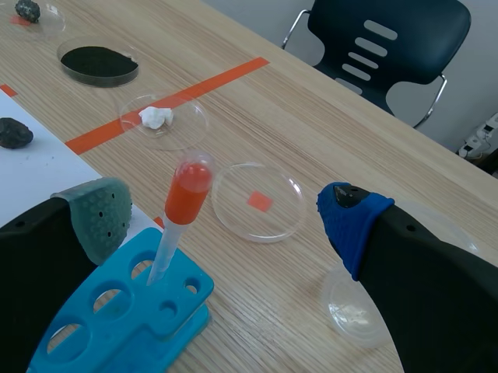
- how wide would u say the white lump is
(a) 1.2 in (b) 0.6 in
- a
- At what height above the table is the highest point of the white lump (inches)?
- 0.6 in
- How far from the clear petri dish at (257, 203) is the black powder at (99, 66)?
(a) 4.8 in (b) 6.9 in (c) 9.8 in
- c
